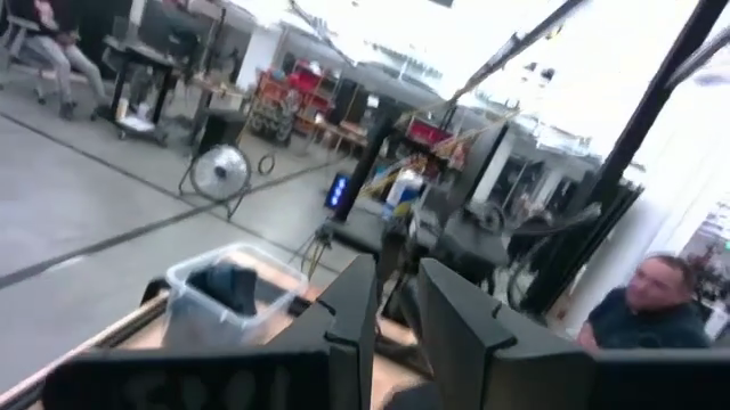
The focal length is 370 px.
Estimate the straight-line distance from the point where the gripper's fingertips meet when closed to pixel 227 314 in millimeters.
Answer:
517

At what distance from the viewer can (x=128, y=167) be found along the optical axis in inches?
108.98

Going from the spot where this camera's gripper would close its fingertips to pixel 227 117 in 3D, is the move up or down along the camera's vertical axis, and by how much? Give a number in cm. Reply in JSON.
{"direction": "up", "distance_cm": 74.6}

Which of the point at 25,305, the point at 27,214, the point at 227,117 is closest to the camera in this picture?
the point at 25,305

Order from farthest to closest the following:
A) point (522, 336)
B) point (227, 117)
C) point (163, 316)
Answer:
point (227, 117)
point (163, 316)
point (522, 336)

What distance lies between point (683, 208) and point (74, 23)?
18.479 ft

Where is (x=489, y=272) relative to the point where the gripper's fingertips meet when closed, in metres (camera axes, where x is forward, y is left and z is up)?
(0.194, -0.090, -0.034)

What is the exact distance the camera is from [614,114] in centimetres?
343.8

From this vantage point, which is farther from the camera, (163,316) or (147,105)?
(147,105)

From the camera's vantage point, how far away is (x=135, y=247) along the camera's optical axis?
2011 mm

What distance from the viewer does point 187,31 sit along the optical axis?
3552 mm

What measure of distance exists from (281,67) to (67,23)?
1942 mm

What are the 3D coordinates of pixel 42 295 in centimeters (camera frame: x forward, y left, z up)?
(152.9, 136.2, -36.7)

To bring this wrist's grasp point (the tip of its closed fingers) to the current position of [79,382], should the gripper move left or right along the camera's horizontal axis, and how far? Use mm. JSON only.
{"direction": "left", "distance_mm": 39}

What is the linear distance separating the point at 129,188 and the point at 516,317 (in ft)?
9.72

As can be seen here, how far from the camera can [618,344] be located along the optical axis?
113.9 cm

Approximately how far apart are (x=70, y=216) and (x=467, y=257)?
2464mm

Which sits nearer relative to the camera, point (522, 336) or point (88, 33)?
point (522, 336)

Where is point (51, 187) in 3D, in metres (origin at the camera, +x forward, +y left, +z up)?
(2.191, 1.898, 0.124)

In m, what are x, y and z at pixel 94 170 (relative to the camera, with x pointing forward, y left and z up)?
(2.533, 1.900, 0.261)

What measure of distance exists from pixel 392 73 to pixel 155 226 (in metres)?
2.58

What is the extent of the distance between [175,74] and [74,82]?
93.1cm

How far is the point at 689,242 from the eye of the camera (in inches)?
116.80

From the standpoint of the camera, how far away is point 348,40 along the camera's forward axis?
3.75 metres

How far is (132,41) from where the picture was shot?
11.754 feet

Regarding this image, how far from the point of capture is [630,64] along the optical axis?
129.52 inches

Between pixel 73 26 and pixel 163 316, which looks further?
pixel 73 26
